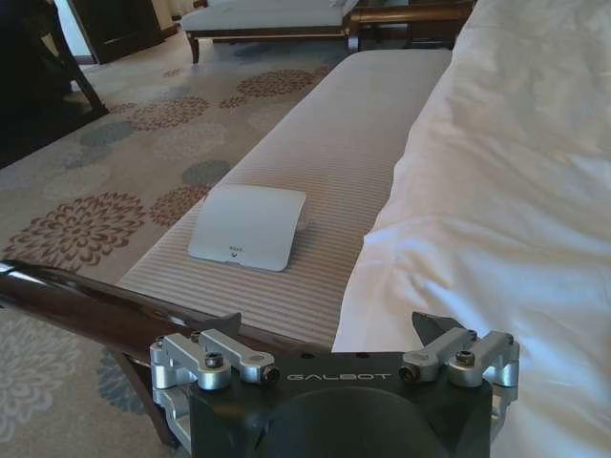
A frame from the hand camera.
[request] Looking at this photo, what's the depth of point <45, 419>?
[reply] It's roughly 943mm from the lens.
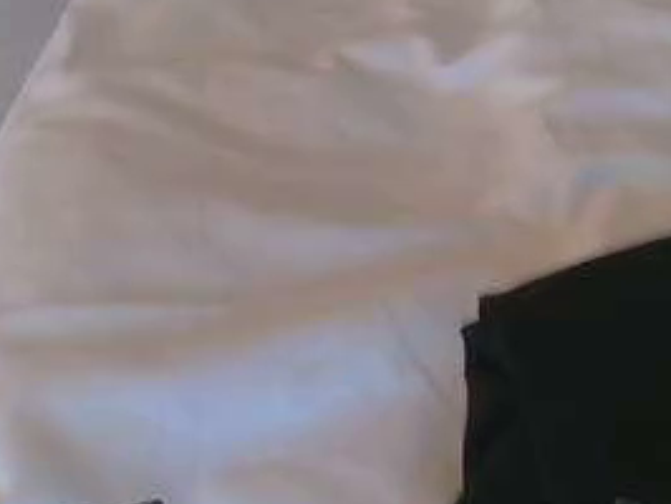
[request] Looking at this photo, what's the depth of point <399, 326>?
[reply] It's roughly 335mm from the lens.
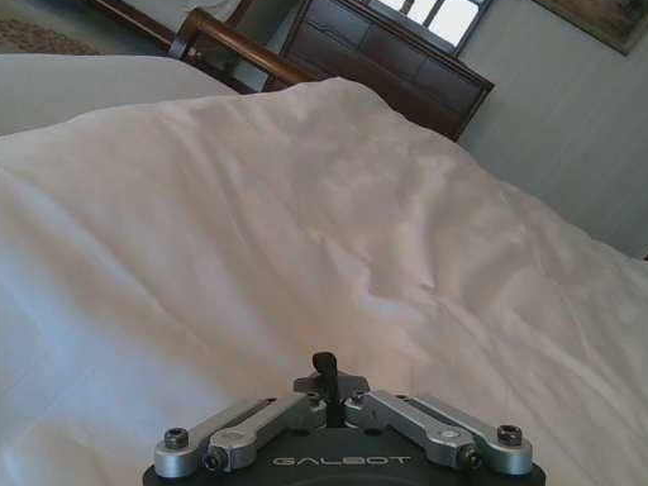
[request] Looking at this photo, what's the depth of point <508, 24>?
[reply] It's roughly 3082mm from the lens.
